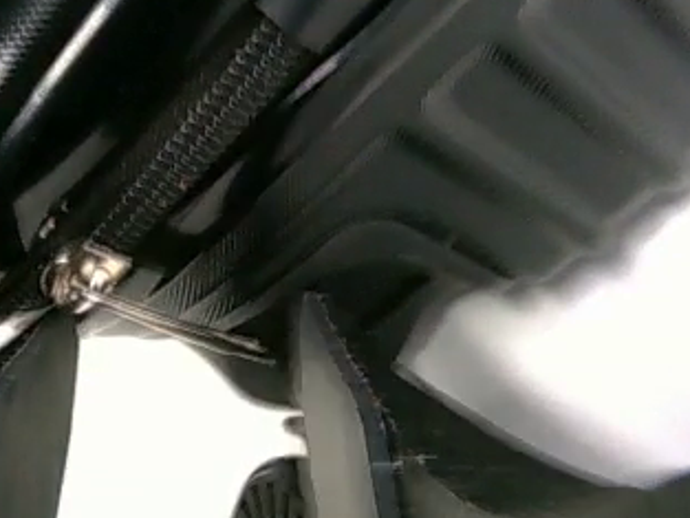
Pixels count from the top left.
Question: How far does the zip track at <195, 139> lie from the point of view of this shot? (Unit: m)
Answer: 0.119 metres

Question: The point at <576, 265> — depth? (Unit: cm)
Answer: 20.9 centimetres

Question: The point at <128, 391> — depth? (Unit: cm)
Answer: 31.2 centimetres

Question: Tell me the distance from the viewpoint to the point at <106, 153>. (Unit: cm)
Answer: 12.1 centimetres

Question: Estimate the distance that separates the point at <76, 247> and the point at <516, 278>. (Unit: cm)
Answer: 9.6 centimetres

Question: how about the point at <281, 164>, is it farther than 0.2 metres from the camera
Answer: Nope

